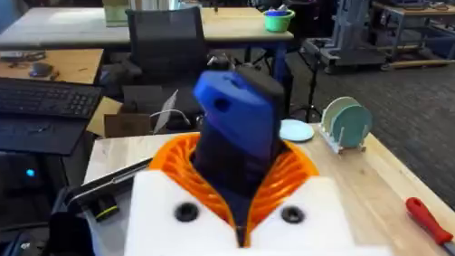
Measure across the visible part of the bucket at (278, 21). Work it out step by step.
Physical size ≈ 14.6 cm
Opposite edges: (265, 21), (289, 21)
Size in pixels = 289 − 265 = 24 px
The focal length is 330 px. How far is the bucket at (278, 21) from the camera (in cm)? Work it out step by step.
Depth = focal length × physical size ÷ size in pixels = 330 × 14.6 ÷ 24 = 200.8 cm
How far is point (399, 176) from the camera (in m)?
0.810
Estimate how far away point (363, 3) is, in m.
3.465
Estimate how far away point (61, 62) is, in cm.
164.5
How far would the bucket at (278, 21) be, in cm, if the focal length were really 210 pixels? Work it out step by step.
Depth = focal length × physical size ÷ size in pixels = 210 × 14.6 ÷ 24 = 127.8 cm
